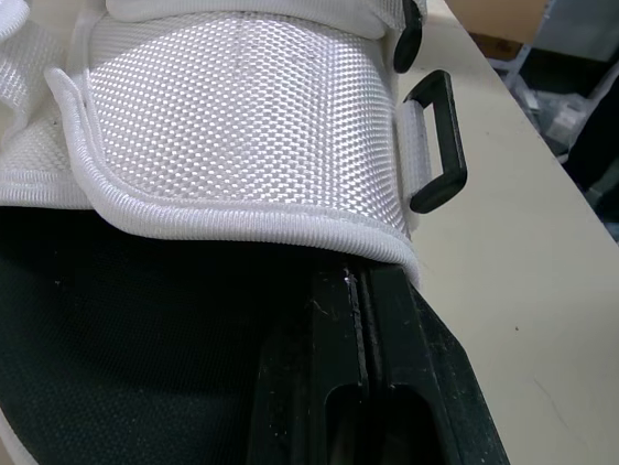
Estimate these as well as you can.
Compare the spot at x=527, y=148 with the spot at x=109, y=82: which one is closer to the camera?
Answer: the spot at x=109, y=82
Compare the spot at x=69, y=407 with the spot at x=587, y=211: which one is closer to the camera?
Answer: the spot at x=69, y=407
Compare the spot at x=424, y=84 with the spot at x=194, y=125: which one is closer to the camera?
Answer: the spot at x=194, y=125
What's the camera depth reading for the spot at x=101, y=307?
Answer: 9.9cm
